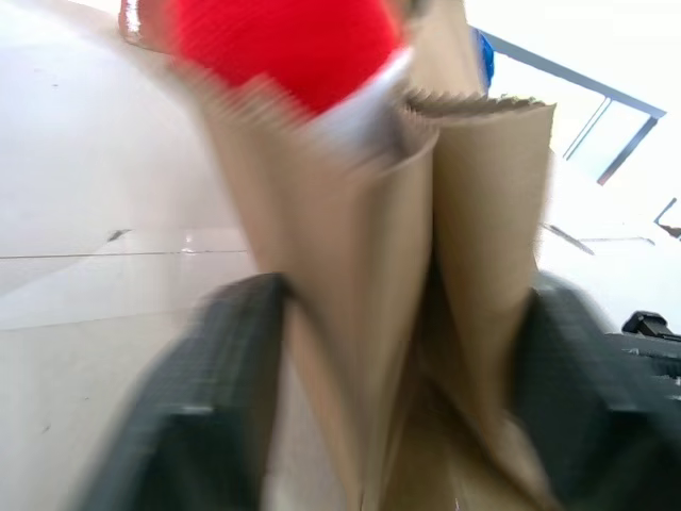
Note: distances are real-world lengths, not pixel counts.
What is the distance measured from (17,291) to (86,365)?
0.04 m

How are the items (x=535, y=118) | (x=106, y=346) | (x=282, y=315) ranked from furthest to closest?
(x=106, y=346) → (x=282, y=315) → (x=535, y=118)

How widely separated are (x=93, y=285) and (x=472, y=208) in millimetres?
147

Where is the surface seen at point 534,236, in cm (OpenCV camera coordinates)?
(3.2, -0.4, 6.8)

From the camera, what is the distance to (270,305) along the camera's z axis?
0.07 meters

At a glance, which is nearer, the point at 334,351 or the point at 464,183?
the point at 464,183

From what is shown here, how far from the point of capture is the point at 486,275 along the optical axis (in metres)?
0.07

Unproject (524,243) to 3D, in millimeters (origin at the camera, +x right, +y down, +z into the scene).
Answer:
(30, -3, 67)

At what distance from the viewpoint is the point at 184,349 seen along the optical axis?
0.06 m

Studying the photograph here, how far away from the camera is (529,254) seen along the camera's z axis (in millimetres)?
69

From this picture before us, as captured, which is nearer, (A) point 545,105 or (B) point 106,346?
(A) point 545,105

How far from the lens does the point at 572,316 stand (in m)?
0.07

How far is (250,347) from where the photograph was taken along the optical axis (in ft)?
0.21

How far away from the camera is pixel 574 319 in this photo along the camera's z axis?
2.61 inches

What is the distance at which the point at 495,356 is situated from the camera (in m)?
0.07

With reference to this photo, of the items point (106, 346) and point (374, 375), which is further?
point (106, 346)

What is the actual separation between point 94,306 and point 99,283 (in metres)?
0.01

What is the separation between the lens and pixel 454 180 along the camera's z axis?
6.1 centimetres

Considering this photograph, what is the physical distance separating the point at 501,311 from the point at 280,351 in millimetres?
40

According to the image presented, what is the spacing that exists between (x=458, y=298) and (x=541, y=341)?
15mm

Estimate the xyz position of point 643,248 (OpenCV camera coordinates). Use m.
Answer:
(0.354, -0.013, 0.481)

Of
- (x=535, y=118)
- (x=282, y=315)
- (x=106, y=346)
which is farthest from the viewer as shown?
(x=106, y=346)

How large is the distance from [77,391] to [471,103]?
131 millimetres
